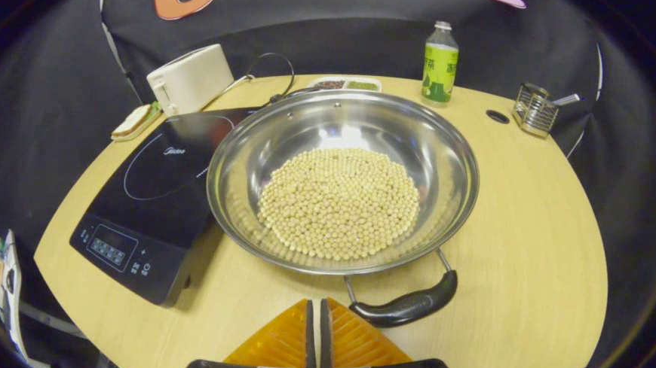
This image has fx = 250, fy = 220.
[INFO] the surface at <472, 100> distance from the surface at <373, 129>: 13 inches
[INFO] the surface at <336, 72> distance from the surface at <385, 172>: 21 inches
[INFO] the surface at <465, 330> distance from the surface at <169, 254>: 12 inches
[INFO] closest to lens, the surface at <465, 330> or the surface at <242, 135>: The surface at <465, 330>
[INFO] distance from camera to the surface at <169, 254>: 8 inches
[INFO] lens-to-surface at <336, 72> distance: 27 inches
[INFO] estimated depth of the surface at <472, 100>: 18 inches
